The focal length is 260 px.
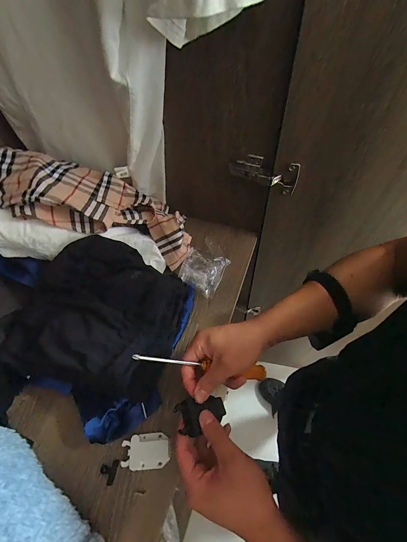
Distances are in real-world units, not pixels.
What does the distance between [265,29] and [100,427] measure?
56.2 cm

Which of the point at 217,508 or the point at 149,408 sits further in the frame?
the point at 149,408

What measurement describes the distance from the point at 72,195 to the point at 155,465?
42.1cm

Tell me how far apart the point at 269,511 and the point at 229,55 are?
1.773ft

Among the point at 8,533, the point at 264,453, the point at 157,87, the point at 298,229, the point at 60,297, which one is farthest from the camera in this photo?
the point at 264,453

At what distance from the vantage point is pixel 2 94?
1.485 ft

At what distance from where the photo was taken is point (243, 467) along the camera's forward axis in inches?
10.70

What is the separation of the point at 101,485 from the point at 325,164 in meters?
0.573

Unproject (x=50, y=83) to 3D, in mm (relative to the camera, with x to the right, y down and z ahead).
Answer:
(-248, -304, 420)

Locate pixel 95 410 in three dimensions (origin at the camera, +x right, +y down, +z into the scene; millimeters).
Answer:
(-163, 211, 391)

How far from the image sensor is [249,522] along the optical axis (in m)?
0.256

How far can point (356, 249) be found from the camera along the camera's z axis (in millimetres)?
519

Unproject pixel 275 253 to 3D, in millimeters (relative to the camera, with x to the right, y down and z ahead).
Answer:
(159, -39, 571)

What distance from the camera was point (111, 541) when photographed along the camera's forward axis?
1.063ft

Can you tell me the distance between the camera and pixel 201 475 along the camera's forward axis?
0.276 meters

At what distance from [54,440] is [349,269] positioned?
51.0 centimetres

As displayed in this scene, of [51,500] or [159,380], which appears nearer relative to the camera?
[51,500]

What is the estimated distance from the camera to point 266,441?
48.54 inches

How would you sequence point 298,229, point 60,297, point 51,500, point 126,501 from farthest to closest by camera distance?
1. point 298,229
2. point 60,297
3. point 126,501
4. point 51,500

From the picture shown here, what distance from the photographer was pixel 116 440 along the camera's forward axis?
381 mm

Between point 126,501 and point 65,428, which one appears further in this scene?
point 65,428

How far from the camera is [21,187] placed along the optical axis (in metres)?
0.386
